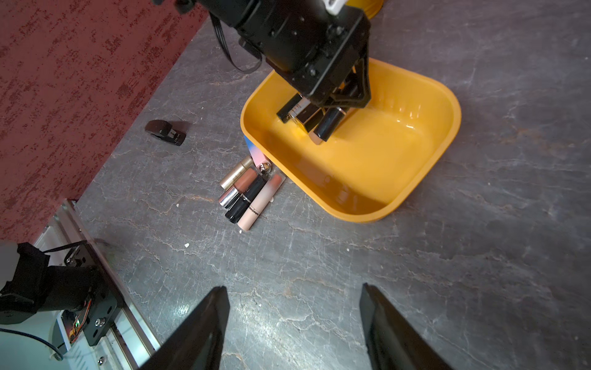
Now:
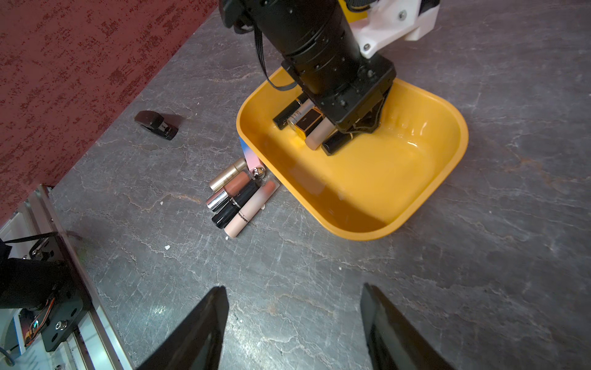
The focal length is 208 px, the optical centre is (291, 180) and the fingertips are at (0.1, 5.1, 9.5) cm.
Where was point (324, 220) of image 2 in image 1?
[328, 206]
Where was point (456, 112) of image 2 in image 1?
[445, 89]
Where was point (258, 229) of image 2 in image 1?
[269, 220]
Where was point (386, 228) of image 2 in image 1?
[386, 208]
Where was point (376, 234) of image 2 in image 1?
[377, 214]
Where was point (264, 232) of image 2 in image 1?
[275, 223]
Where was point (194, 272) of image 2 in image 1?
[213, 265]
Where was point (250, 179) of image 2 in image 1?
[258, 175]
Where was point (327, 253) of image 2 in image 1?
[334, 237]
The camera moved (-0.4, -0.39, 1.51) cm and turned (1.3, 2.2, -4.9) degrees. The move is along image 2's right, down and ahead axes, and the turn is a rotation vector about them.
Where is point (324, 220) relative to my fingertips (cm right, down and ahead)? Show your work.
In image 1: (328, 206)
Lens distortion: small
Without the rotation = (328, 206) rotated by (-1.3, -2.2, 4.9) degrees = (317, 213)
Shift in x = 317 - 324 = -7 px, too small to triangulate
Depth by eye ~ 19.2 cm
Right of the camera ~ 3.1 cm
Down from the camera ~ 3.4 cm
From the fingertips = (right, down, depth) - fingertips = (3.1, 3.4, 19.2) - (0.1, 5.1, 9.5) = (3.0, -1.7, 9.7) cm
Between the fingers? no
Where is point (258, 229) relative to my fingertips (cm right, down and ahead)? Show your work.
In image 1: (269, 220)
Lens distortion: small
Without the rotation = (269, 220) rotated by (-1.3, -2.2, 4.9) degrees = (257, 223)
Shift in y = 223 - 229 = -6 px, too small to triangulate
Depth by eye ~ 28.0 cm
Right of the camera ~ -4.4 cm
Down from the camera ~ 6.1 cm
From the fingertips = (right, down, depth) - fingertips = (-4.4, 6.1, 28.0) - (0.1, 5.1, 9.5) = (-4.5, 1.0, 18.5) cm
Between the fingers? no
